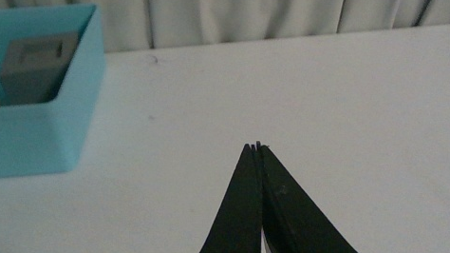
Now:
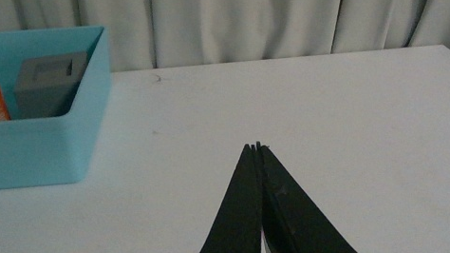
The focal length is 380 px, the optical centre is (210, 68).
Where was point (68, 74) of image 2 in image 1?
[58, 56]
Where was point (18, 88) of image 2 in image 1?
[3, 72]
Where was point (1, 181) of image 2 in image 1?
out of view
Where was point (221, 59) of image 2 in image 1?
[221, 38]
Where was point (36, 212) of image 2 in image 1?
[24, 204]
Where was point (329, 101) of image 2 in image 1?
[336, 84]
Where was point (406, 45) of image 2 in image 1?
[417, 23]
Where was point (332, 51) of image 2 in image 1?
[339, 30]
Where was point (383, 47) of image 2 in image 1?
[392, 25]
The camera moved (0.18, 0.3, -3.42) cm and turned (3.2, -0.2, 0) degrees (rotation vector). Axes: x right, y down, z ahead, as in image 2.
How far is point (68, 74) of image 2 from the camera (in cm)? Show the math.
Match in image 1: (58, 56)
Lens distortion: small
Without the rotation = (58, 56) rotated by (-3.2, 0.2, 0) degrees = (60, 77)
Shift in x = 60 - 68 = -8 px, too small to triangulate
Depth ≈ 51.7 cm
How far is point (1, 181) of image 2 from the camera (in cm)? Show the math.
Match in image 1: out of view, so can't triangulate
Depth ≈ 43.6 cm
